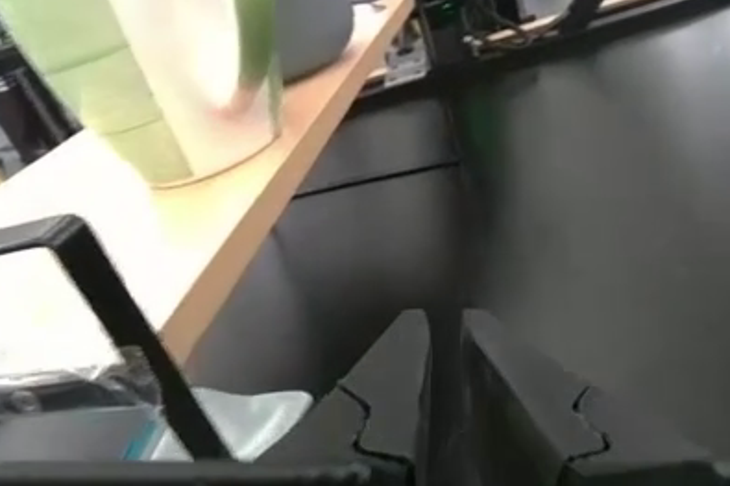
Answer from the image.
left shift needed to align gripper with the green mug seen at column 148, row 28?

yes

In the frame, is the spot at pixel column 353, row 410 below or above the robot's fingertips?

In the frame, the spot at pixel column 353, row 410 is below the robot's fingertips.

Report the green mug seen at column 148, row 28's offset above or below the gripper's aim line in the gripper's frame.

It's 5.3 cm up in the gripper's frame.

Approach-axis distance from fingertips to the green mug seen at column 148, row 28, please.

Looks like 8.1 cm.

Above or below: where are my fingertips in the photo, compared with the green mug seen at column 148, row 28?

In the photo, the fingertips are below the green mug seen at column 148, row 28.

